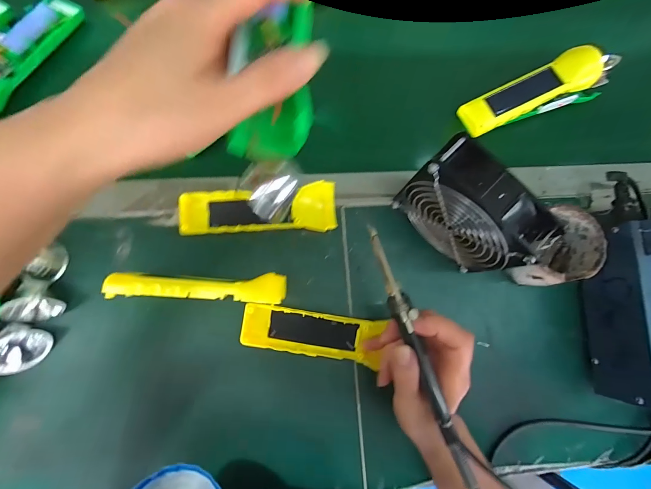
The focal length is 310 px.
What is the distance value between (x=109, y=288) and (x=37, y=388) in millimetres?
127

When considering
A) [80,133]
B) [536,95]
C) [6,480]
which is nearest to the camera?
[80,133]

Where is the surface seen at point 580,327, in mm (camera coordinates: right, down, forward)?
(283, 93, 345)

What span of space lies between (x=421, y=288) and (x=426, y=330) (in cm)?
12.5

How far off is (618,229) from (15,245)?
47.5 cm

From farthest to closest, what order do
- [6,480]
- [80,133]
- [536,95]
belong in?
[536,95] > [6,480] > [80,133]

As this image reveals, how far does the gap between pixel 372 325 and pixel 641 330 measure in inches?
9.86

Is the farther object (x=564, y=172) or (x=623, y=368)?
(x=564, y=172)

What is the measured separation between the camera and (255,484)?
303 millimetres

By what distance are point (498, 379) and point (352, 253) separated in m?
0.207

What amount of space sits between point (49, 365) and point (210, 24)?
0.349 metres

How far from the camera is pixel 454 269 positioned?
353 mm

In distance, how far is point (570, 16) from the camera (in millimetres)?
498

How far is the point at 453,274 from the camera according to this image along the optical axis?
13.95 inches

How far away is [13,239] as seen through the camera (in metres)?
0.140

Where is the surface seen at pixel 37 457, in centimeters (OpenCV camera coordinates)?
(-26.7, 19.7, 28.7)

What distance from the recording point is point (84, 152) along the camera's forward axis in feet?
0.425

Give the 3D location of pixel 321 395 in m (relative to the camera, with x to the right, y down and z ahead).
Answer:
(-0.004, 0.162, 0.332)

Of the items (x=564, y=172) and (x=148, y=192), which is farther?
(x=564, y=172)

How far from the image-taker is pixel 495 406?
0.328m

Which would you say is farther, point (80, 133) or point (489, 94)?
point (489, 94)

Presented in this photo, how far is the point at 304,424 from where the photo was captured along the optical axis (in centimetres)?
32.6

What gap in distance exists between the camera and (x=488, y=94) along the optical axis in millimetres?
366
